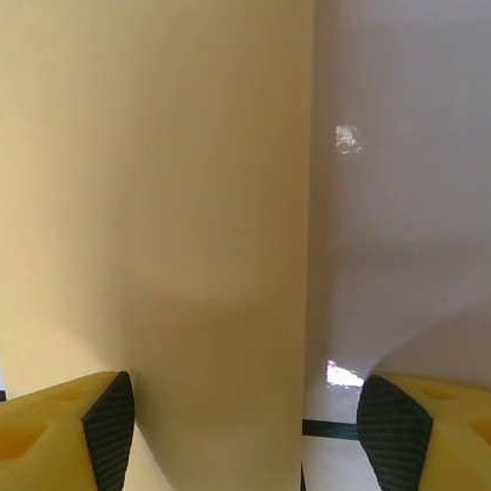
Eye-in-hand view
**What is the current distance between the fingertips and the paper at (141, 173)? Tell me briefly.**
approx 50mm

